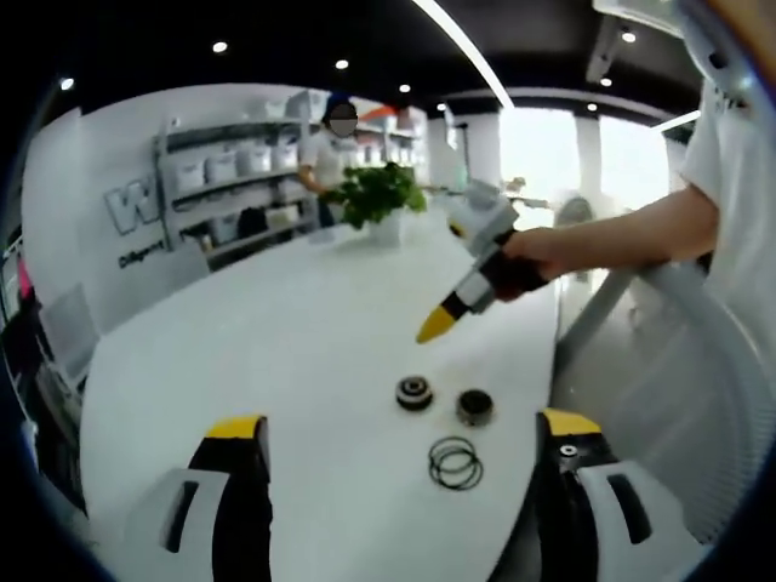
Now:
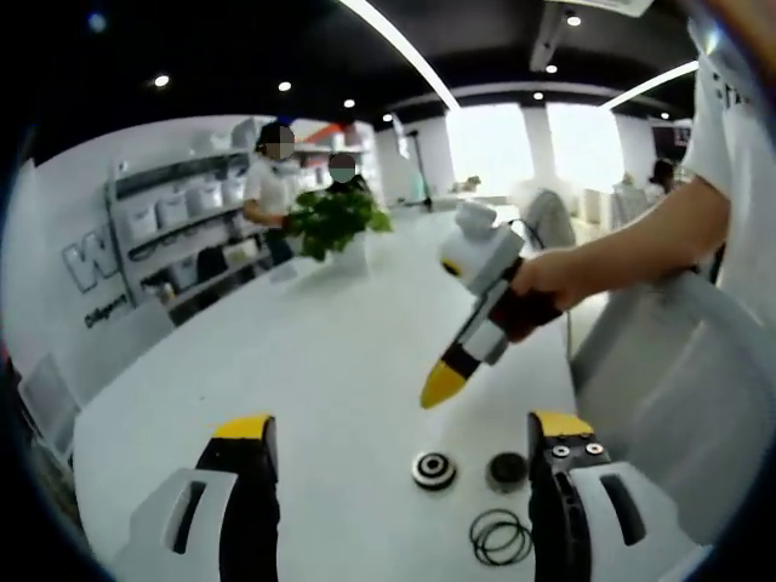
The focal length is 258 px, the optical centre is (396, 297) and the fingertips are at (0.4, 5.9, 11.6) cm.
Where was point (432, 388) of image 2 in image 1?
[427, 327]
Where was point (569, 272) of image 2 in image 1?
[557, 246]
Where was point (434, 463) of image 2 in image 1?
[415, 385]
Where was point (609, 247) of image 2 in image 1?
[597, 232]
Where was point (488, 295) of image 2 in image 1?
[482, 254]
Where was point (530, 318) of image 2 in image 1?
[518, 282]
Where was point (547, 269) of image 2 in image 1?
[537, 241]
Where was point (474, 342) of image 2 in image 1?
[465, 290]
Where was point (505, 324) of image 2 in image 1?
[493, 280]
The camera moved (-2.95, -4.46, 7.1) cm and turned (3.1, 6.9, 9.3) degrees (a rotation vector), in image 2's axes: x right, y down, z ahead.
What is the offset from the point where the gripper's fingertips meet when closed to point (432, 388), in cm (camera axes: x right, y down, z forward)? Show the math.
Same point in image 1: (427, 327)
Lens distortion: too large to triangulate
Estimated depth ≈ 21.8 cm
Right of the camera ≈ 3.2 cm
Down from the camera ≈ 8.1 cm
From the fingertips = (right, down, depth) − fingertips = (3.2, 8.1, 21.8) − (0.4, 5.9, 11.6) = (2.8, 2.2, 10.2) cm
Between the fingers? no
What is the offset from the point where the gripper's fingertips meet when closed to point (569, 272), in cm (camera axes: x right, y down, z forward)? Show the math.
Same point in image 1: (557, 246)
Lens distortion: too large to triangulate
Estimated depth ≈ 19.7 cm
Right of the camera ≈ 15.8 cm
Down from the camera ≈ -2.3 cm
From the fingertips = (right, down, depth) − fingertips = (15.8, -2.3, 19.7) − (0.4, 5.9, 11.6) = (15.4, -8.2, 8.1) cm
Between the fingers? no
